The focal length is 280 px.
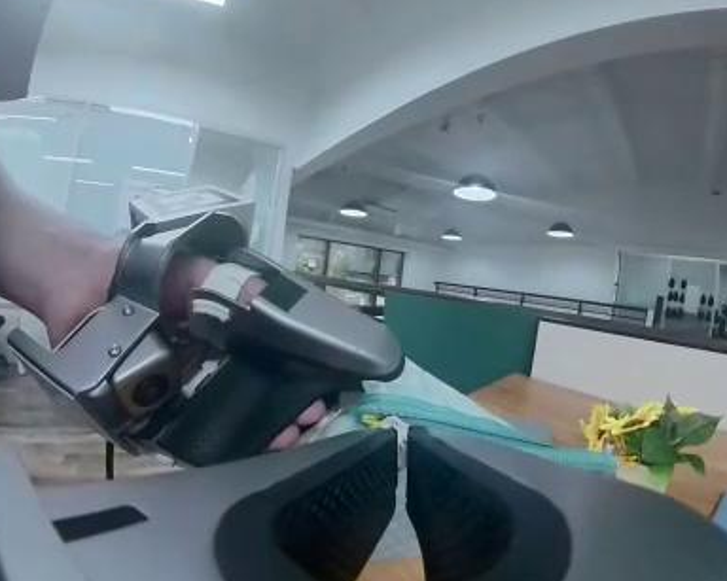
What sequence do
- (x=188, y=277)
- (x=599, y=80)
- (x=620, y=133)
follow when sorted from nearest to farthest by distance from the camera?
1. (x=188, y=277)
2. (x=599, y=80)
3. (x=620, y=133)

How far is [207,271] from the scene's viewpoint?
13.8 cm

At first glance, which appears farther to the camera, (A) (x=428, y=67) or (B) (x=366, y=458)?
(A) (x=428, y=67)

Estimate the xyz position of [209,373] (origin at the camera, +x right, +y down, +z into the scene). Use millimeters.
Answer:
(-83, 44, 144)

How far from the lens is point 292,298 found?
0.134 meters

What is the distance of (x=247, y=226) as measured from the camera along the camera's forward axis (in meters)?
0.166

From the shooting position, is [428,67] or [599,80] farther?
[599,80]

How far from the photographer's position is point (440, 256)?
5.404 m

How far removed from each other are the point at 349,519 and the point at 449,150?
4.309 meters

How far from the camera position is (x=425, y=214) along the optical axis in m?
5.156

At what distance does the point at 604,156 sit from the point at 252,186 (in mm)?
4694

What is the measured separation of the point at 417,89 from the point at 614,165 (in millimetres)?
3690

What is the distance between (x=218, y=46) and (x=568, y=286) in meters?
6.243

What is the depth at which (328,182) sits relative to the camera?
460.8 cm

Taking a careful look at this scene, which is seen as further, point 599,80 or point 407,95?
point 599,80

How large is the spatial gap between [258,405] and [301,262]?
526.1 centimetres

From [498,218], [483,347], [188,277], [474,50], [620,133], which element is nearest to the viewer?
[188,277]

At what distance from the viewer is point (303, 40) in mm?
2155

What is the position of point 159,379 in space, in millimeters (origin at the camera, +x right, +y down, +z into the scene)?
(-87, 37, 108)

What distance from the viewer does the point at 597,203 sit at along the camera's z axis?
3.885 meters

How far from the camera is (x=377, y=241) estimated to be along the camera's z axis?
17.967 ft

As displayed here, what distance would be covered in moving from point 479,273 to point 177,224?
5.634m

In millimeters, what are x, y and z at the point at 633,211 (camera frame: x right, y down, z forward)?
(4651, -1415, 3576)
